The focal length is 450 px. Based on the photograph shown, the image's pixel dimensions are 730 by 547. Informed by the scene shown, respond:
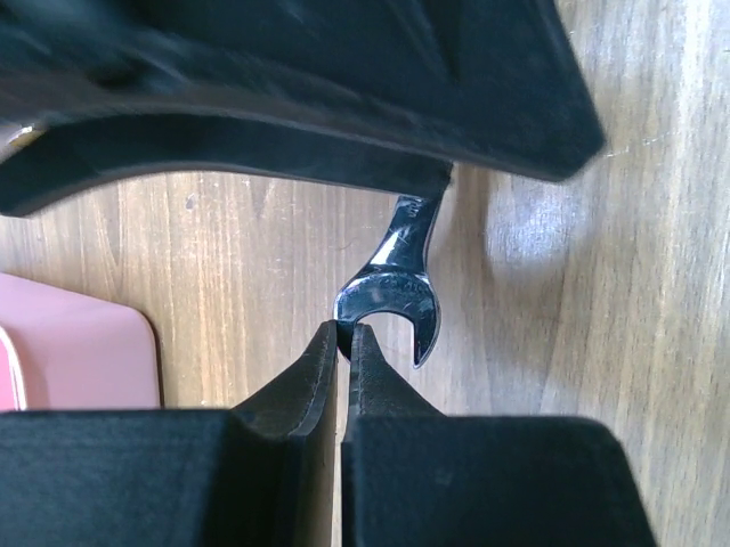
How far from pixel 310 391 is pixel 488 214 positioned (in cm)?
11.0

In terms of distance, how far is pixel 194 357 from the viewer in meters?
0.285

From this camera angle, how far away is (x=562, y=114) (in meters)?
0.079

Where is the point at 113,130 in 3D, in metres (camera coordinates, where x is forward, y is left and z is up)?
(0.106, 0.061, 0.036)

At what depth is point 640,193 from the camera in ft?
0.468

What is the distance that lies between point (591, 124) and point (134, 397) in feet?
0.989

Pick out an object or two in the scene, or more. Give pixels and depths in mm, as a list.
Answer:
- silver wrench [394, 299]: 142 mm
- wooden table [639, 228]: 144 mm

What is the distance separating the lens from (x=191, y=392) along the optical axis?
0.960 ft

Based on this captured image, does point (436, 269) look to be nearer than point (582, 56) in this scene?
No

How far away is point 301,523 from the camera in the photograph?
0.062 meters

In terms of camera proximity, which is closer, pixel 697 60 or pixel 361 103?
pixel 361 103

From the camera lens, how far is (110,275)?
1.071ft

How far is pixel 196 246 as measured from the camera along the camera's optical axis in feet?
0.877

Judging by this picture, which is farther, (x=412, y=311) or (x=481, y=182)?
(x=481, y=182)

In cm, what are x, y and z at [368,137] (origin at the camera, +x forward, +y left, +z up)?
(6.9, 0.0, 2.2)

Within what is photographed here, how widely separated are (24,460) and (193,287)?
0.844 ft

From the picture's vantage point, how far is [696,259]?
137mm

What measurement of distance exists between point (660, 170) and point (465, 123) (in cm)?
10.2
